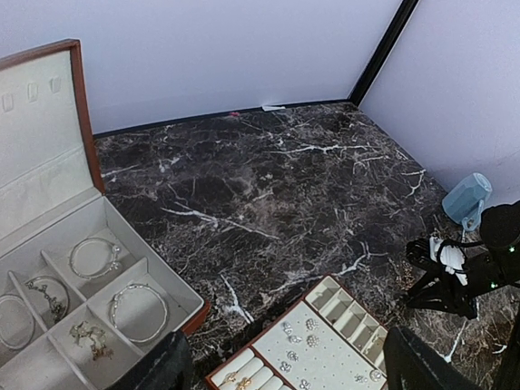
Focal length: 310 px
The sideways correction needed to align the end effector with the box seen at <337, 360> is 2.3 inches right.
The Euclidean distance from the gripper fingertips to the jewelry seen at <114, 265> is 11.6 inches.
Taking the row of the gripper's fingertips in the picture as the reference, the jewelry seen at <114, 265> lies above it.
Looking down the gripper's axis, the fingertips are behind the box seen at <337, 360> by 5.5 inches.
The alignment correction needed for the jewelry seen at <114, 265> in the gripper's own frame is 7.7 inches left and 5.0 inches down.
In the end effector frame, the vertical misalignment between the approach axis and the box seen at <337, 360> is 8.8 inches down.
